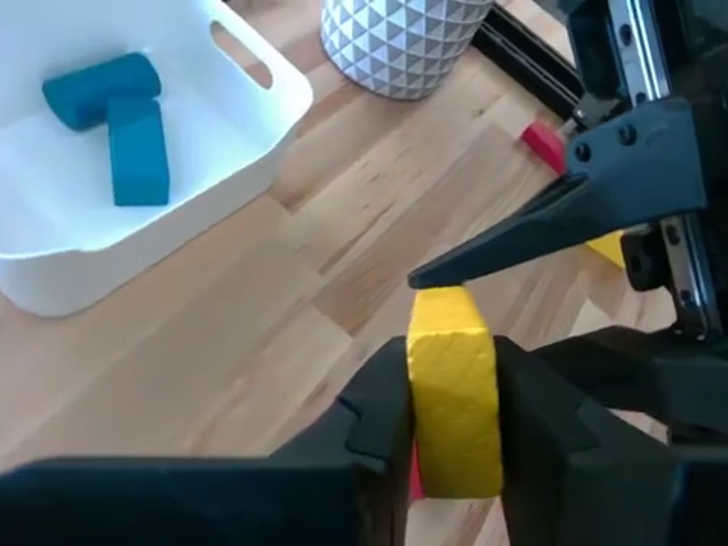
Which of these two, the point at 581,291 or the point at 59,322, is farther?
the point at 581,291

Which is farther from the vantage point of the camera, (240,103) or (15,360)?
(240,103)

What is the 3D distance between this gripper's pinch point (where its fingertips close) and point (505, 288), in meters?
0.295

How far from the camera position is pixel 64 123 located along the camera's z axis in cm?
32.6

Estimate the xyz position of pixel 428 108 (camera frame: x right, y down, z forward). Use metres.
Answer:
(0.062, -0.157, 0.466)

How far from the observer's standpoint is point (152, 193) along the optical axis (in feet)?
1.029

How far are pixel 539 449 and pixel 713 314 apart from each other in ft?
0.302

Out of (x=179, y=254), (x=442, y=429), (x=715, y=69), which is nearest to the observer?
(x=442, y=429)

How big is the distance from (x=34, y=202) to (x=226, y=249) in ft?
0.359

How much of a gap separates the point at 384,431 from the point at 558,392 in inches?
1.19

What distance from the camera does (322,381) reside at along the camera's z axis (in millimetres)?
305

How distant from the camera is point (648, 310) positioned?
42.8 cm

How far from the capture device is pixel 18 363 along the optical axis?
26.2 cm

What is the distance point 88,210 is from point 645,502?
1.088 ft

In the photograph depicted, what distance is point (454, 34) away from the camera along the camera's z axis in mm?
401

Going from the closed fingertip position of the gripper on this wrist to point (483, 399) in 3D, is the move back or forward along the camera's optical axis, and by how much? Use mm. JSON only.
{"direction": "back", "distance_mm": 23}

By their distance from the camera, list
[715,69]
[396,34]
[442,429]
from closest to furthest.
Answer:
[442,429]
[715,69]
[396,34]

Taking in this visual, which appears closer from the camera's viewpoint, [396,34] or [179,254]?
[179,254]

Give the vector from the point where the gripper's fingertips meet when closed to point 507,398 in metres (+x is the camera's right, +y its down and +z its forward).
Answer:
(0.006, 0.002, -0.022)

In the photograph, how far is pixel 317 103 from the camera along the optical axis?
16.59 inches

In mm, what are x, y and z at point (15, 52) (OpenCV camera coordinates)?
(-190, -121, 285)

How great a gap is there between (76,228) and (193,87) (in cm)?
13.6

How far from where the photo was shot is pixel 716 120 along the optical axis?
0.110 meters

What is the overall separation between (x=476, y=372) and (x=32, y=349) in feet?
0.868

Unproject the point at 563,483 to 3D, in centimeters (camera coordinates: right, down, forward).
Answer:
(2.7, 2.9, 6.5)

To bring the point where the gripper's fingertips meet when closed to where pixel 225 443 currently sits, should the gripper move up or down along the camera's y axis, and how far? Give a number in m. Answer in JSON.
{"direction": "down", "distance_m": 0.073}

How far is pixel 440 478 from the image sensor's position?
8.5 centimetres
